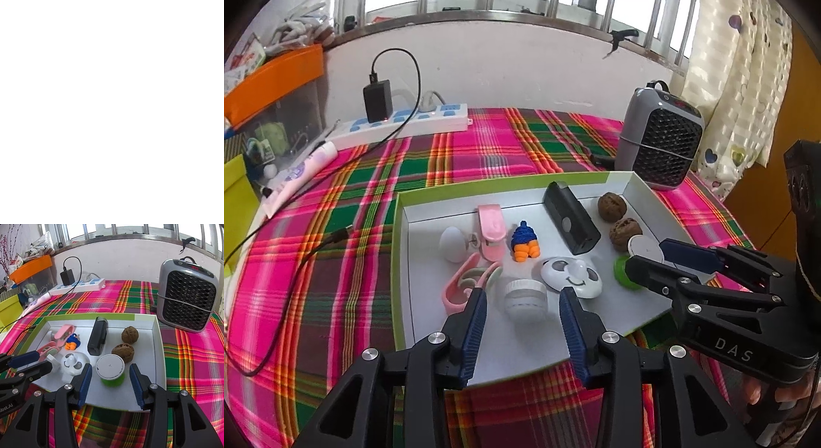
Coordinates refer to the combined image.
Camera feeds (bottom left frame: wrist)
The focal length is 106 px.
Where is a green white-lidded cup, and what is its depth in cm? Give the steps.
Location: (111, 371)
Edges: (96, 370), (124, 370)
Size in the image = 124 − 96 = 28 px
True size ≈ 3.1 cm
Depth = focal length × true size / size in the image = 106 × 3.1 / 28 = 11.7 cm
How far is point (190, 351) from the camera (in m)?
0.146
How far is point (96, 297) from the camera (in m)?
0.310
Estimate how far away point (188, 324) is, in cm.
15.7
